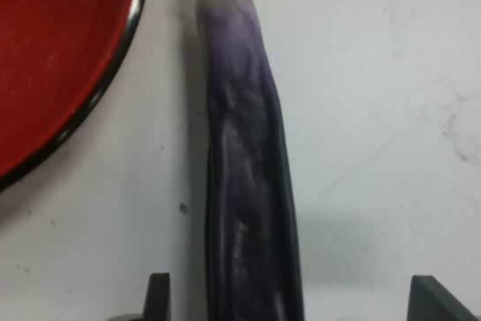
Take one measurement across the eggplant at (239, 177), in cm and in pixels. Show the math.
Actual span ≈ 3.1 cm
Opposite edges: (208, 179), (289, 175)
Span in pixels = √((289 − 208)² + (179 − 175)²) = 81 px
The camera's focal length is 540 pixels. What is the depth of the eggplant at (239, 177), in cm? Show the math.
Depth = focal length × actual span ÷ span in pixels = 540 × 3.1 ÷ 81 = 20.7 cm
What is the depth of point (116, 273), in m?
0.231
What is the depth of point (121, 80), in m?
0.243
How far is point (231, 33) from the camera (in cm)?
21.0
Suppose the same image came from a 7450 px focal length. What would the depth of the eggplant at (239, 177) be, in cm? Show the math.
Depth = focal length × actual span ÷ span in pixels = 7450 × 3.1 ÷ 81 = 285.1 cm
